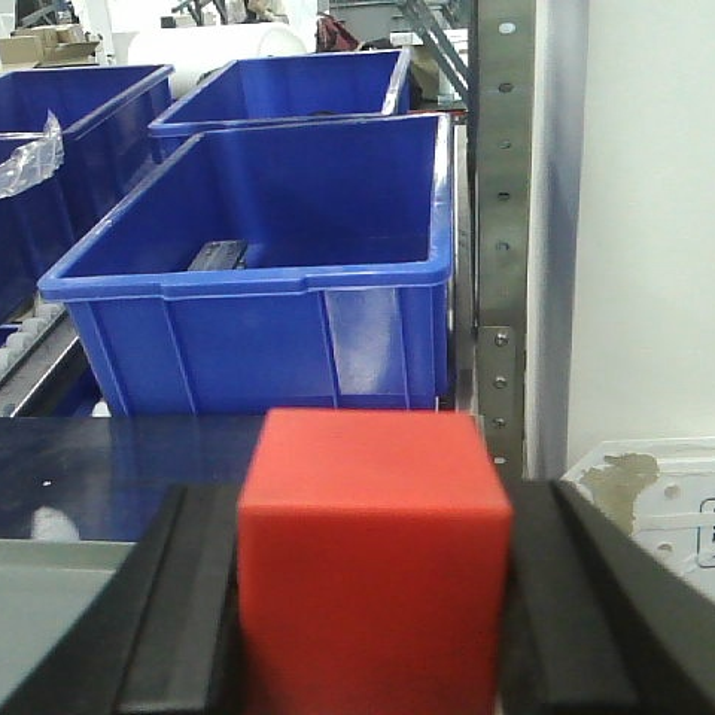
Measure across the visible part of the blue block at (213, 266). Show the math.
True size ~ 34.6 cm
Opposite edges: (49, 271), (451, 260)
Size in the image = sqrt((451 - 49)**2 + (271 - 260)**2) = 402 px
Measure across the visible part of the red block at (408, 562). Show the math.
True size ~ 3.1 cm
Opposite edges: (239, 562), (505, 562)
Size in the image = 505 - 239 = 266 px
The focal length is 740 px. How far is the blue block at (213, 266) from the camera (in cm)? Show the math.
Depth = focal length * true size / size in the image = 740 * 34.6 / 402 = 63.7 cm
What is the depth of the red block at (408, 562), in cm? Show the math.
Depth = focal length * true size / size in the image = 740 * 3.1 / 266 = 8.6 cm
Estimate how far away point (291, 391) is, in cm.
65.5
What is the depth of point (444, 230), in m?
0.630
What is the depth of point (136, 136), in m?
1.282
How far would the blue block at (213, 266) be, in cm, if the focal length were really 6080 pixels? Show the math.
Depth = focal length * true size / size in the image = 6080 * 34.6 / 402 = 523.3 cm
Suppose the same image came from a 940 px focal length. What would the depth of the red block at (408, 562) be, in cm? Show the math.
Depth = focal length * true size / size in the image = 940 * 3.1 / 266 = 11.0 cm
